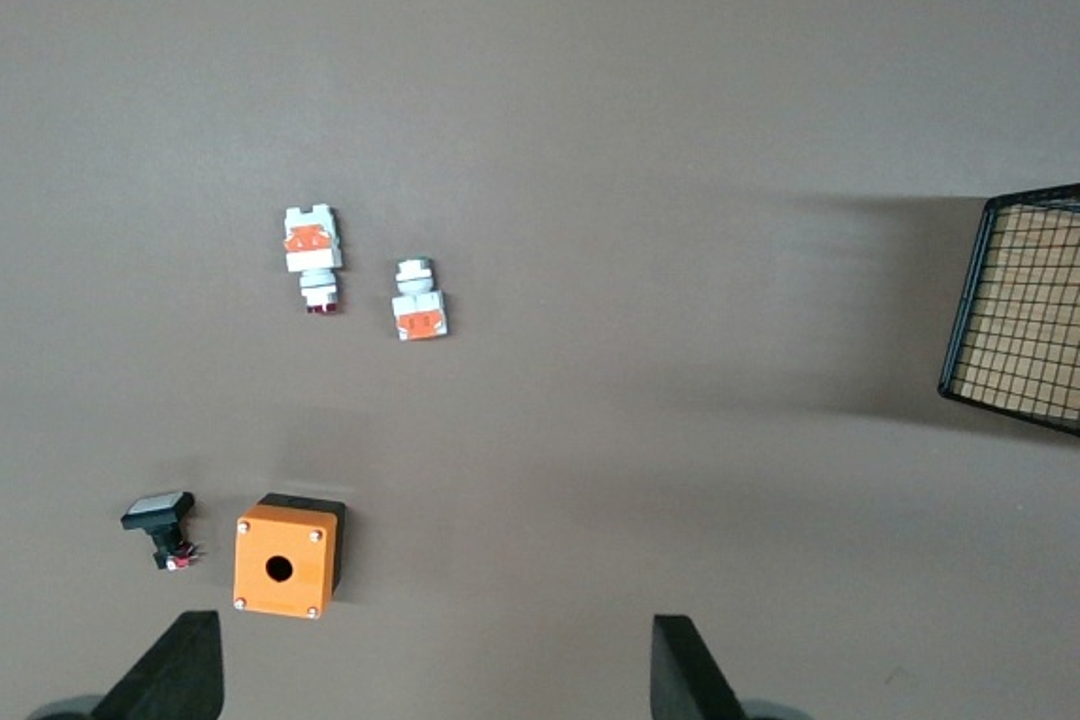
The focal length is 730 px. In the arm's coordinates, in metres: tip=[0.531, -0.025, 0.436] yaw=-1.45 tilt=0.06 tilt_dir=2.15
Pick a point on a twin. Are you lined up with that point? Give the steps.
Twin: pixel (421, 300)
Spot straight below the gripper: (499, 393)
Offset right in the picture ≈ -0.058 m
Offset up in the picture ≈ 0.078 m
Picture right, in the arm's axes = (cos(yaw), sin(yaw)) = (cos(-1.45), sin(-1.45)) = (0.121, -0.993)
Picture up, in the arm's axes = (-sin(yaw), cos(yaw)) = (0.993, 0.121)
Move = offset right × picture right + offset up × picture up = -0.058 × (0.121, -0.993) + 0.078 × (0.993, 0.121) = (0.070, 0.067) m
New position = tip + move = (0.531, -0.025) + (0.070, 0.067) = (0.601, 0.042) m
Length of the move = √(0.070² + 0.067²) = 0.097 m
Lined up (within 0.02 m)? 0.097 ≥ 0.02, so no
